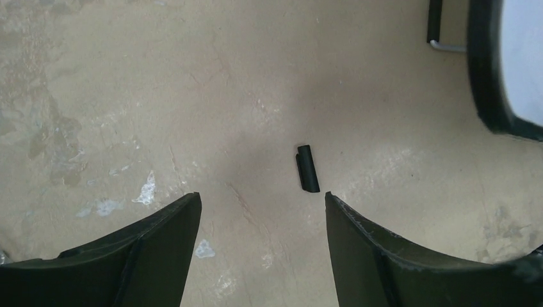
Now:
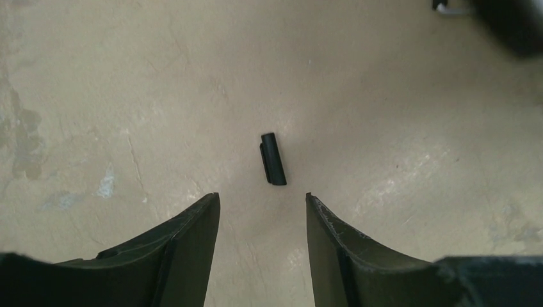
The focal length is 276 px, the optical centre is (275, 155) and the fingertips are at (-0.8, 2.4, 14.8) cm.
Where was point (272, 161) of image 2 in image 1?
[307, 170]
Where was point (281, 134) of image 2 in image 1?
[314, 146]
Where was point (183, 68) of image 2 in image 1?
[224, 83]
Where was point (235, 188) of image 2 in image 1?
[272, 194]
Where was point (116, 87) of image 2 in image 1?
[159, 98]
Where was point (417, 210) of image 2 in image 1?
[427, 212]
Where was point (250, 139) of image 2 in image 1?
[286, 149]
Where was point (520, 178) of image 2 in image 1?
[509, 185]
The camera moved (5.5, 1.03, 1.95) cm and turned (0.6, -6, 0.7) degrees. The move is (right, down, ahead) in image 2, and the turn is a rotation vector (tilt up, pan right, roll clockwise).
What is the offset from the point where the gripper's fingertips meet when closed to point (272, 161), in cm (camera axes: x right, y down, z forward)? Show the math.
In image 1: (307, 170)
Lens distortion: small
Without the rotation = (307, 170) rotated by (-0.6, 6, -0.7) degrees = (337, 173)
Disparity in x = 337 - 272 = 65 px
Pixels from centre = 337 - 275 = 62 px
Depth = (focal length * move right - pixels from centre * move ahead) / disparity = (276 * 5.5 - 62 * 1.95) / 65 = (1518 - 120.9) / 65 = 1397.1 / 65 = 21.5 cm
Right of the camera = (x - centre x) * depth / focal length = (272 - 275) * 21.5 / 276 = -0.2 cm
Down from the camera = (y - centre y) * depth / focal length = (161 - 155) * 21.5 / 276 = 0.5 cm
From the fingertips = (right, down, depth) - fingertips = (-0.2, 0.5, 21.5) - (-0.8, 2.4, 14.8) = (0.6, -1.9, 6.7) cm
If I closed now, would that point be between the fingertips? no
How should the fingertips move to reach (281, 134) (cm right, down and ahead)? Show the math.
In image 1: (314, 146)
Lens distortion: small
Without the rotation = (314, 146) rotated by (-0.6, 6, -0.7) degrees = (344, 148)
Disparity in x = 344 - 281 = 63 px
Pixels from centre = 344 - 275 = 69 px
Depth = (focal length * move right - pixels from centre * move ahead) / disparity = (276 * 5.5 - 69 * 1.95) / 63 = (1518 - 134.55) / 63 = 1383.45 / 63 = 22.0 cm
Right of the camera = (x - centre x) * depth / focal length = (281 - 275) * 22.0 / 276 = 0.5 cm
Down from the camera = (y - centre y) * depth / focal length = (134 - 155) * 22.0 / 276 = -1.7 cm
From the fingertips = (right, down, depth) - fingertips = (0.5, -1.7, 22.0) - (-0.8, 2.4, 14.8) = (1.3, -4.1, 7.2) cm
If I closed now, would that point be between the fingertips? no
